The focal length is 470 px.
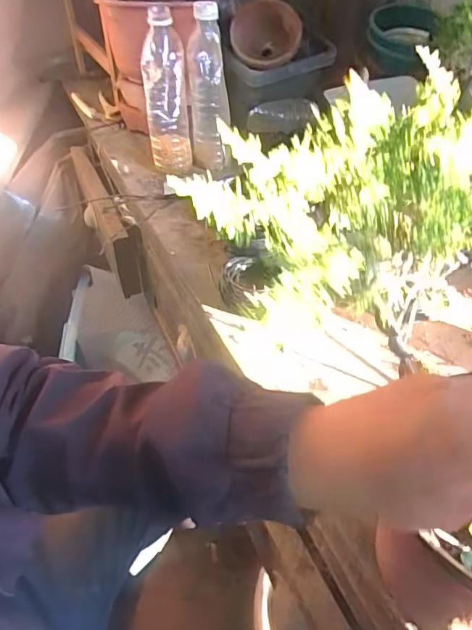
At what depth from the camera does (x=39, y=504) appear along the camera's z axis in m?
0.30

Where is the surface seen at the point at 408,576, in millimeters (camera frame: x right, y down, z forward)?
(107, 161, 278)

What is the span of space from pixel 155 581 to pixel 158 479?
0.72m

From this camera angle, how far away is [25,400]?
0.984ft

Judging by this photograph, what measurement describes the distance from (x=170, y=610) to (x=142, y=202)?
0.70m

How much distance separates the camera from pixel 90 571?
514 mm

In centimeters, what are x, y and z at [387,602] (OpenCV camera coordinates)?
(10.5, 19.8, 31.2)

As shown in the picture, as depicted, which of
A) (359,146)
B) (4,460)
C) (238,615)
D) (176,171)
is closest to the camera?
(359,146)

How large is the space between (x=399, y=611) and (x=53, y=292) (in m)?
0.81

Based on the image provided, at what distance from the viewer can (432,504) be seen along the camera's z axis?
19.7 cm

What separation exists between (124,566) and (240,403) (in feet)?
1.34

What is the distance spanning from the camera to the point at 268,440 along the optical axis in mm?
227

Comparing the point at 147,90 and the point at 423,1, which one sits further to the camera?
the point at 423,1

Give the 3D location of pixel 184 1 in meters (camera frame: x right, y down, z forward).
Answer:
(-0.063, -0.384, 0.589)

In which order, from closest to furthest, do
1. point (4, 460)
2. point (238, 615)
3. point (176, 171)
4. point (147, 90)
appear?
point (4, 460) < point (147, 90) < point (176, 171) < point (238, 615)

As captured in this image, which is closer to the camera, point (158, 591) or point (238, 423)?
point (238, 423)

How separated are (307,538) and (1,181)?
72.0 centimetres

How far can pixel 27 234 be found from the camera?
0.87 m

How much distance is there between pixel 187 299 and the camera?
0.57 metres

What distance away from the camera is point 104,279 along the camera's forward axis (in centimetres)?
91.0

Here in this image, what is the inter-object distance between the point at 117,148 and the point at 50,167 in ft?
0.48

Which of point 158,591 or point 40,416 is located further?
point 158,591

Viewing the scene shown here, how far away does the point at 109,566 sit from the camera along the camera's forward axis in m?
0.53
